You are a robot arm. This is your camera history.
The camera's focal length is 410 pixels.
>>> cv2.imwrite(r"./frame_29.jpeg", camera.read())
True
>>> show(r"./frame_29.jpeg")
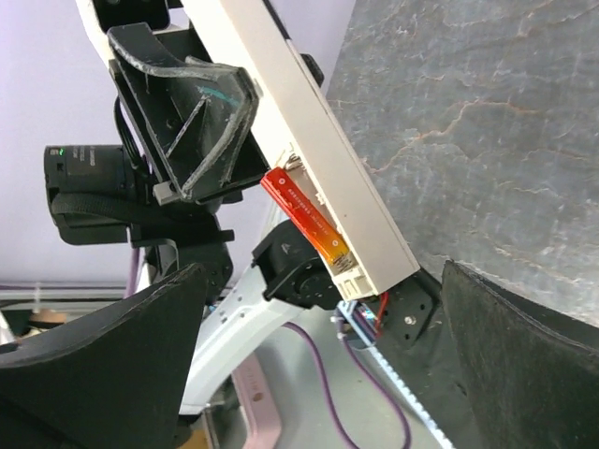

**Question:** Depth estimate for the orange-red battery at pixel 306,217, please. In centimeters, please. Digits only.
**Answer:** 15.5

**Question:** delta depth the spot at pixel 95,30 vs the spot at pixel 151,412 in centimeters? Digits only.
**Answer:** 13.9

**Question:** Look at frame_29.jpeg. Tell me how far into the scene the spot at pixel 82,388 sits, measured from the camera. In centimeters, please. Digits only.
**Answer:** 7.8

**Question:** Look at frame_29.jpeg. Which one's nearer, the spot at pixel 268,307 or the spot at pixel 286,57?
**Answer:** spot at pixel 286,57

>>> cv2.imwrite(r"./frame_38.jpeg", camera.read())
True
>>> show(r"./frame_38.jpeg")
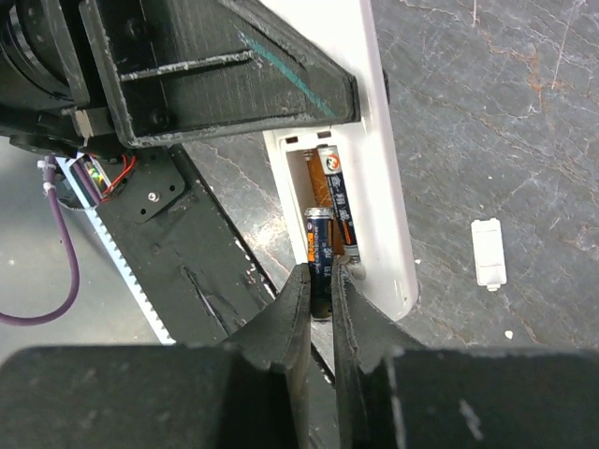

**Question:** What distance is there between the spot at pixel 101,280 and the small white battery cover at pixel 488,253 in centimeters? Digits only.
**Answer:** 38.8

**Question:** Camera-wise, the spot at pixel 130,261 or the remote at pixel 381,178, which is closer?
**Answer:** remote at pixel 381,178

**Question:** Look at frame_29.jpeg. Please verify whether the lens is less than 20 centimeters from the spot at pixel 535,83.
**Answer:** No.

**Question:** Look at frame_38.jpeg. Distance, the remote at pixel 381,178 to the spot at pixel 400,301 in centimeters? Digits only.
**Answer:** 4.8

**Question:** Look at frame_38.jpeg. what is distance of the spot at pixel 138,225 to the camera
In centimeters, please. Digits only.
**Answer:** 42.9

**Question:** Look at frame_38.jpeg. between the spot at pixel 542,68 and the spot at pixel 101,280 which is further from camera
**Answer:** spot at pixel 101,280

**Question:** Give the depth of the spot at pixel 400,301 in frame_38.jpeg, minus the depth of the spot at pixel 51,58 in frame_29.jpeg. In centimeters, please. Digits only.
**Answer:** -37.2

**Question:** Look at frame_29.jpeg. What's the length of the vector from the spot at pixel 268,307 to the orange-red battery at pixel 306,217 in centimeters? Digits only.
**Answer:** 26.9

